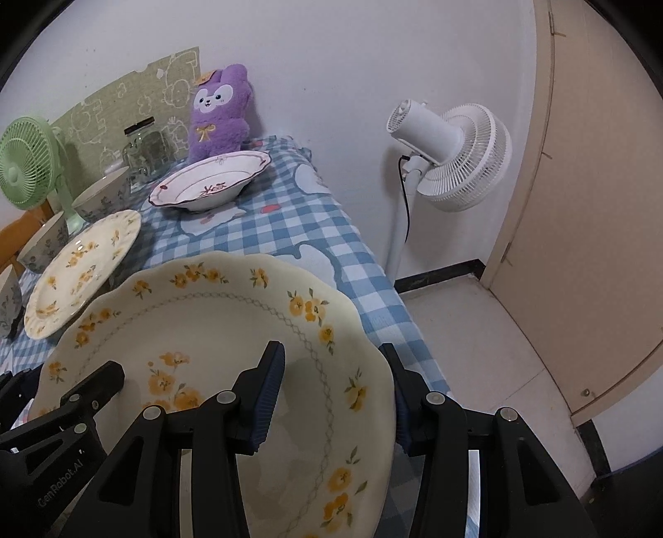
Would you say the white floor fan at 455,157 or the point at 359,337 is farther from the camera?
The white floor fan at 455,157.
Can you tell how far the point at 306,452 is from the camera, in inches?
Around 4 in.
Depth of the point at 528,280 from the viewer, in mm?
Around 835 mm.
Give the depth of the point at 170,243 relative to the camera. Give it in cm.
Around 23 cm.
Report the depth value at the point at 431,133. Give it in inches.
Around 17 in.
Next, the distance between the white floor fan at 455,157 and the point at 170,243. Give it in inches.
Around 21 in.
